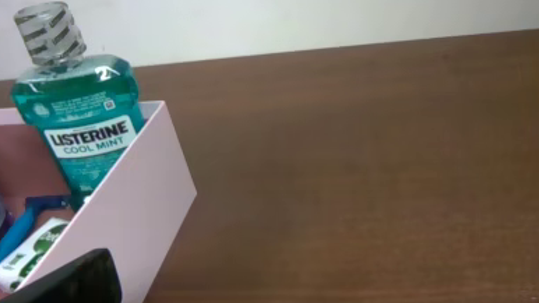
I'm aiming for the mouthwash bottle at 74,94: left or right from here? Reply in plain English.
In the photo, the mouthwash bottle at 74,94 is found to the left of the gripper.
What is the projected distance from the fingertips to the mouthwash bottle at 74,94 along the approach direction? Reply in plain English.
Ignoring sideways offset, the mouthwash bottle at 74,94 is ahead of the fingertips along the tool axis by 20 centimetres.
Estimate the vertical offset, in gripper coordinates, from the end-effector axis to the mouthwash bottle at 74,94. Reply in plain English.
The up/down offset of the mouthwash bottle at 74,94 from the tool axis, in the gripper's frame, is 5 centimetres down.
